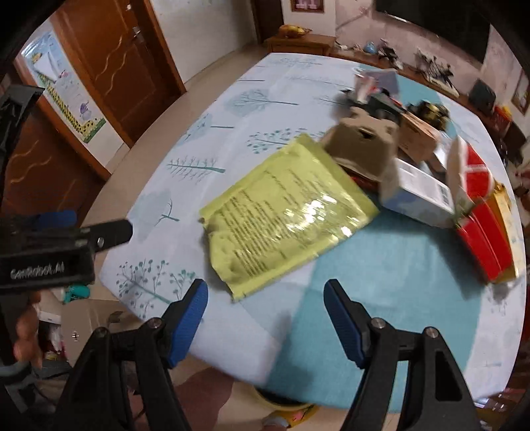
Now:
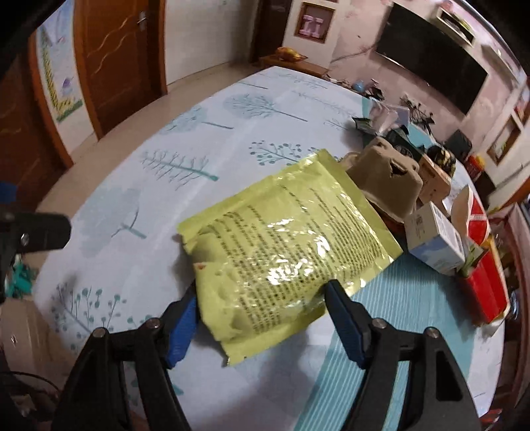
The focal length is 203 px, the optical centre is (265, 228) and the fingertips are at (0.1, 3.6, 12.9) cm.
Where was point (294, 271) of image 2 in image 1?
[273, 232]
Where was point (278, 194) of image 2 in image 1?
[262, 178]
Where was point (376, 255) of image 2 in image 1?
[351, 215]
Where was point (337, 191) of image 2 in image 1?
[312, 167]
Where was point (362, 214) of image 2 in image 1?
[338, 181]
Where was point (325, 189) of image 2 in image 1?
[301, 167]
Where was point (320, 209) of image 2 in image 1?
[295, 184]
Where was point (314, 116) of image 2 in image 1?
[305, 97]
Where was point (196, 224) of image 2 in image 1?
[211, 209]
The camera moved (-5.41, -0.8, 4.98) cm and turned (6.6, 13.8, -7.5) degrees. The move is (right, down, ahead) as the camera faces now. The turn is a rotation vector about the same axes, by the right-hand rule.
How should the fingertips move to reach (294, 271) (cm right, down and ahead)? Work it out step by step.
Same point in image 1: (273, 232)
Lens distortion: small
Without the rotation = (273, 232) rotated by (-6.6, -13.8, 7.5) degrees = (221, 254)
Shift in x = 221 - 294 = -73 px
Pixels from centre = 221 - 265 = -44 px
Depth = (focal length · move right - pixels from centre · move ahead) / shift = (203 · (-5.41) - (-44) · 4.98) / (-73) = (-1098.23 - (-219.12)) / (-73) = -879.11 / (-73) = 12.0 cm
Right of the camera = (x - centre x) · depth / focal length = (294 - 265) · 12.0 / 203 = 1.7 cm
Down from the camera = (y - centre y) · depth / focal length = (271 - 228) · 12.0 / 203 = 2.5 cm
Offset = (right, down, depth) - fingertips = (1.7, 2.5, 12.0) - (0.1, 3.6, 12.9) = (1.6, -1.1, -0.9) cm
Between the fingers? maybe
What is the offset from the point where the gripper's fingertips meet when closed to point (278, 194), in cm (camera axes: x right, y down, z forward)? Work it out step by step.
Same point in image 1: (262, 178)
Lens distortion: small
Without the rotation = (262, 178) rotated by (-6.6, -13.8, 7.5) degrees = (218, 198)
Shift in x = 218 - 278 = -60 px
Pixels from centre = 218 - 265 = -47 px
Depth = (focal length · move right - pixels from centre · move ahead) / shift = (203 · (-5.41) - (-47) · 4.98) / (-60) = (-1098.23 - (-234.06)) / (-60) = -864.17 / (-60) = 14.4 cm
Right of the camera = (x - centre x) · depth / focal length = (278 - 265) · 14.4 / 203 = 0.9 cm
Down from the camera = (y - centre y) · depth / focal length = (194 - 228) · 14.4 / 203 = -2.4 cm
Offset = (right, down, depth) - fingertips = (0.9, -2.4, 14.4) - (0.1, 3.6, 12.9) = (0.8, -6.0, 1.5) cm
Between the fingers? no
